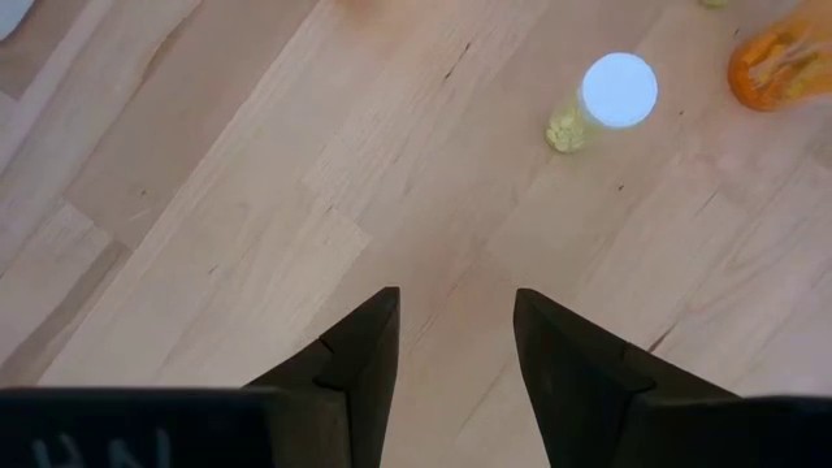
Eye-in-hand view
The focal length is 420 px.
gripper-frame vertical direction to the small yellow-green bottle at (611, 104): Up.
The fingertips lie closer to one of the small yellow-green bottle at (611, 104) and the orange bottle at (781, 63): the small yellow-green bottle.
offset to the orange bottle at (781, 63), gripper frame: Right 0.159 m, up 0.066 m and forward 0.115 m.
